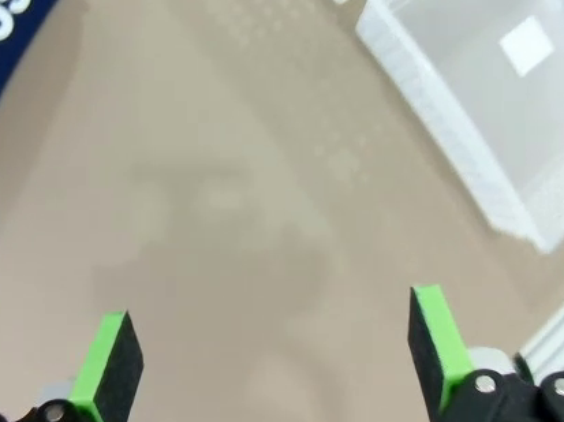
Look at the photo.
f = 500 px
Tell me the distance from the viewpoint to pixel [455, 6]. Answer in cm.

Roughly 36.6 cm

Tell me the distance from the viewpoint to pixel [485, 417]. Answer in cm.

Roughly 8.7 cm

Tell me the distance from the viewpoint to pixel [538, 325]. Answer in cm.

Roughly 38.7 cm

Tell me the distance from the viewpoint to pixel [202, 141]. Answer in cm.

Roughly 34.6 cm

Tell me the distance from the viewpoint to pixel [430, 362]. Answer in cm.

Roughly 11.7 cm

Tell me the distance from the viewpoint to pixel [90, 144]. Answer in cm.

Roughly 33.5 cm

